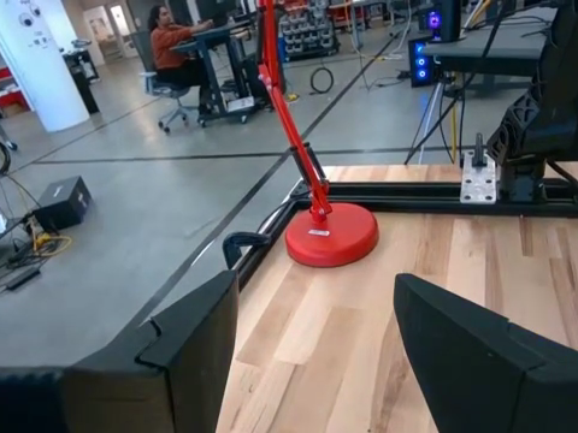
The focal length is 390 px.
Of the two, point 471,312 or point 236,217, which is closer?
point 471,312

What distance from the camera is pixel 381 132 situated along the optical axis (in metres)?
3.183

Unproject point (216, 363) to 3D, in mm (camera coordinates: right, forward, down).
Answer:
(-16, 84, 32)

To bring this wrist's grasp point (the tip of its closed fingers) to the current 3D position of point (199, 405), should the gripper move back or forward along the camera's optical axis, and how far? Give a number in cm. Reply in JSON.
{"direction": "back", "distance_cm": 3.6}

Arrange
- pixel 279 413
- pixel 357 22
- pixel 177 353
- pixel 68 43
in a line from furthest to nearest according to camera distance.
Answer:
pixel 357 22 > pixel 68 43 > pixel 279 413 > pixel 177 353

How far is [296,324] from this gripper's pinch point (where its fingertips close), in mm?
396

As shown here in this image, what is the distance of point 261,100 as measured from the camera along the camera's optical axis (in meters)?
4.363

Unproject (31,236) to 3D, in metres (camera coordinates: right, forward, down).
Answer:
(-1.851, 2.749, 0.143)

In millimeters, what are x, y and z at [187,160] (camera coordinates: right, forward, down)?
(-928, 3542, -510)

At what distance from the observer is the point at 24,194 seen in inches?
135.28

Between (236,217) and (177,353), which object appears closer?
(177,353)

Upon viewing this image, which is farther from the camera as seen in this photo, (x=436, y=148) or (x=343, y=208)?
(x=436, y=148)

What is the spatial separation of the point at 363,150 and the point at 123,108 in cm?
411.7

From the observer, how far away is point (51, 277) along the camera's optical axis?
91.41 inches

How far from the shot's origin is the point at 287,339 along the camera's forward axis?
470 mm

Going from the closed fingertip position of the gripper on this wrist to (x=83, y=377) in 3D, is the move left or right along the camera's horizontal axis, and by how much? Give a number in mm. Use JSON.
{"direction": "left", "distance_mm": 29}

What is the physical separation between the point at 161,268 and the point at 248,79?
279.8cm

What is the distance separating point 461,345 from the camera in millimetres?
74

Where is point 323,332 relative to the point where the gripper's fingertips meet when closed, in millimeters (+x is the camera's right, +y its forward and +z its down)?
(33, 359, 120)

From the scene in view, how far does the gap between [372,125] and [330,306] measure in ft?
10.011

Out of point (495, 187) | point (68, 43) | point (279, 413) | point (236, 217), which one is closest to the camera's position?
point (279, 413)

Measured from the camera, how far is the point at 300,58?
19.243 feet

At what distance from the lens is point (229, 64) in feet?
14.251

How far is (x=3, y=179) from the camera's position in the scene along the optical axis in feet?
12.789

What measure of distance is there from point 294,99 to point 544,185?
412.3 centimetres

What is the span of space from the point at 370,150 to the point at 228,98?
212.7cm

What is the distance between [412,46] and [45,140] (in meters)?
4.745
